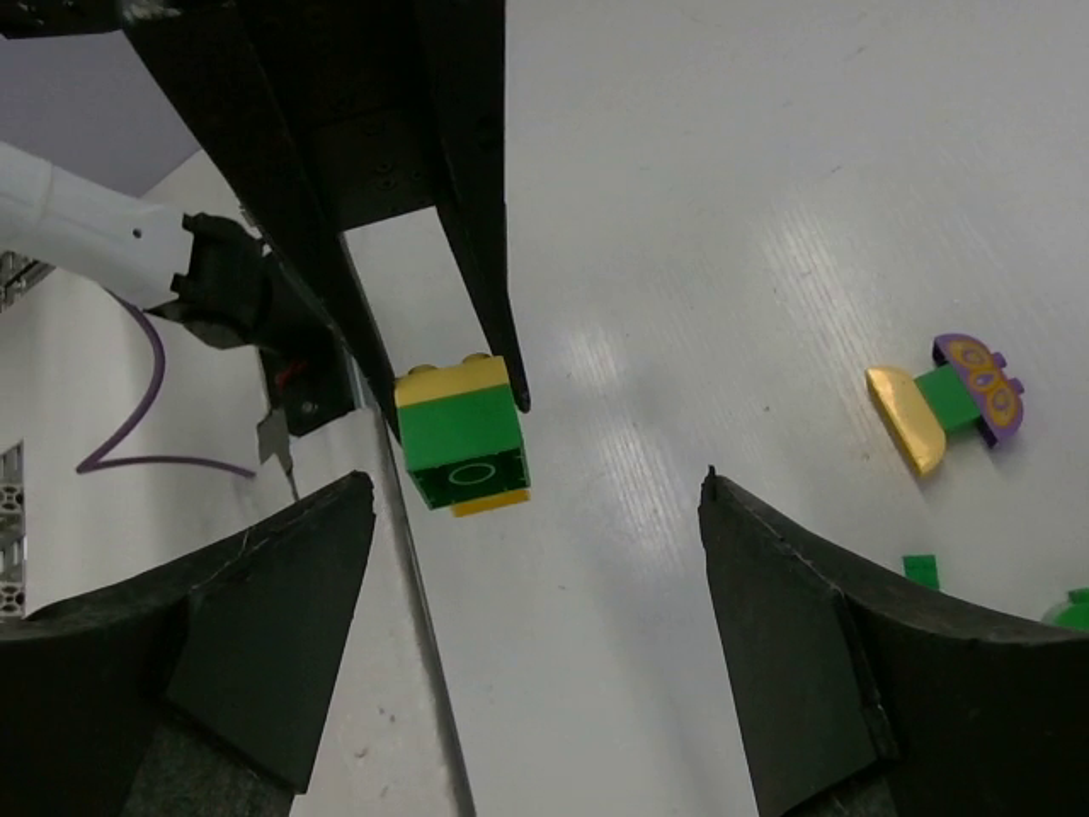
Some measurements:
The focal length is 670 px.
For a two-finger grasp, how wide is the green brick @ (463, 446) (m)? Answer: About 0.031 m, judging by the image.
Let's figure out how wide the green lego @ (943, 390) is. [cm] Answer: I'd estimate 2.0 cm.
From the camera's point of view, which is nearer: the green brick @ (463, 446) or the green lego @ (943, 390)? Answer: The green brick is in front.
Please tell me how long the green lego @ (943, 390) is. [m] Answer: It comes to about 0.033 m.
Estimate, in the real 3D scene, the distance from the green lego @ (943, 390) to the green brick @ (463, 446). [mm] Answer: 285 mm or so.
